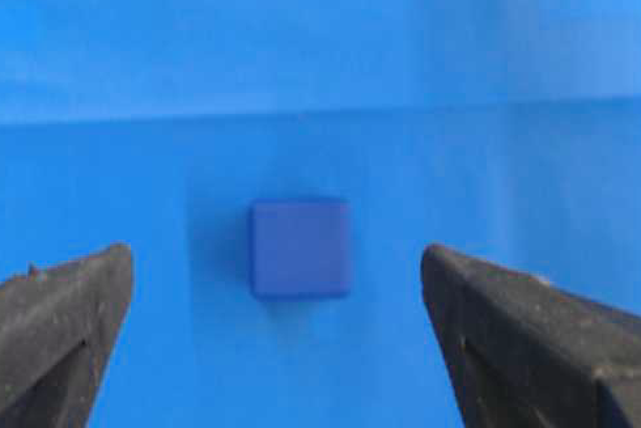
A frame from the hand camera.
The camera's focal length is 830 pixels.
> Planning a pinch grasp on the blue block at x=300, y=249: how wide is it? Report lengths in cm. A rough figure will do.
about 4 centimetres
